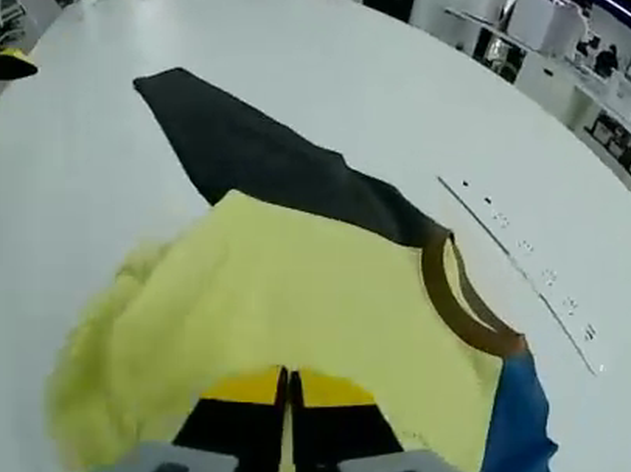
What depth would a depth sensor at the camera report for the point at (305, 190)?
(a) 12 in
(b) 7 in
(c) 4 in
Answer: a
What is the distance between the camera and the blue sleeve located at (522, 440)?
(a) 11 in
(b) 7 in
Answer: b
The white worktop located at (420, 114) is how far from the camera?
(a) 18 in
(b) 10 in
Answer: a
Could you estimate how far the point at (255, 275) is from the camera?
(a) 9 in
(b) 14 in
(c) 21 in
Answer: a
